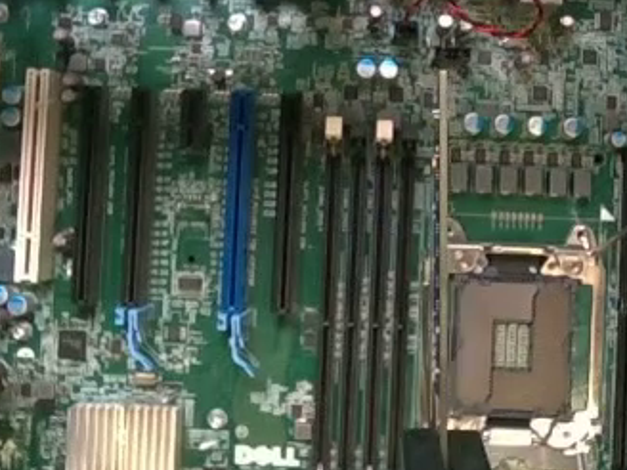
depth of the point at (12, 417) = 33.1cm
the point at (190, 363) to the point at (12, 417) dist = 7.7cm
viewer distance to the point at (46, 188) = 31.4cm
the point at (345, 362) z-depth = 31.9cm
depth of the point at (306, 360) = 32.2cm
